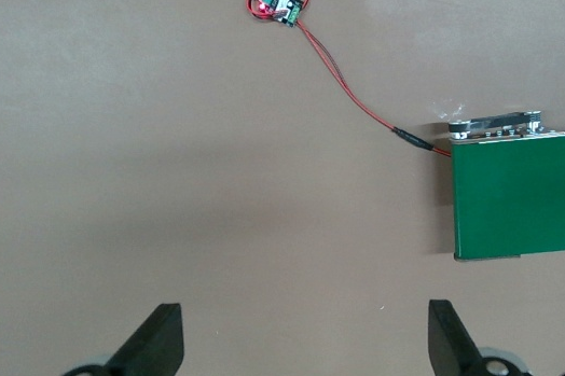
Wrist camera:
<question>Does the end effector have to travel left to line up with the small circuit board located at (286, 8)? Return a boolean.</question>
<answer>true</answer>
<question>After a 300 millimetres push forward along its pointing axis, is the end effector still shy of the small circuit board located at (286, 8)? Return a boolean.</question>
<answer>true</answer>
